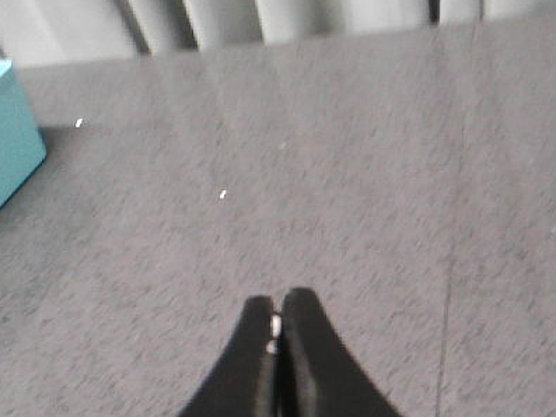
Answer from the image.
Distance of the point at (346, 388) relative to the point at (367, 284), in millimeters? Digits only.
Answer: 380
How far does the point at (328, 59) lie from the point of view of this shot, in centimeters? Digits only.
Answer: 70.2
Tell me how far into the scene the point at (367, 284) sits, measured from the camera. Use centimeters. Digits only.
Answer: 46.0
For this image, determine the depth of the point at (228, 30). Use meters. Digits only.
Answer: 0.800
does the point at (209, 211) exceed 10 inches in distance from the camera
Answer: Yes
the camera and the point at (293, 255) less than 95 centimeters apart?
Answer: Yes
